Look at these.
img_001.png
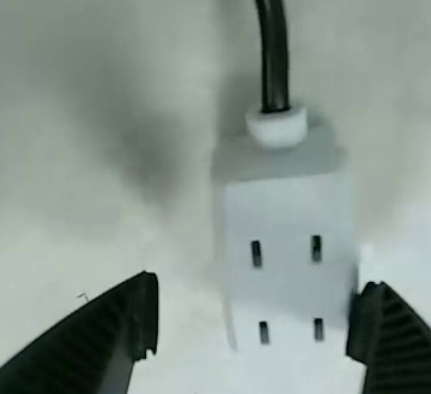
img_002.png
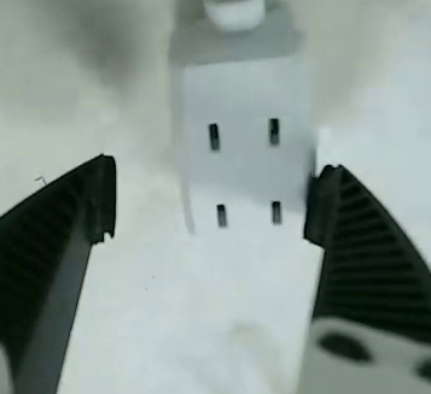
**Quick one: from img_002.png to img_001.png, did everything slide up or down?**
down

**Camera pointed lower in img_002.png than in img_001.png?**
yes

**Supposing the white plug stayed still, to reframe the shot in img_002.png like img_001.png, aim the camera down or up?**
up

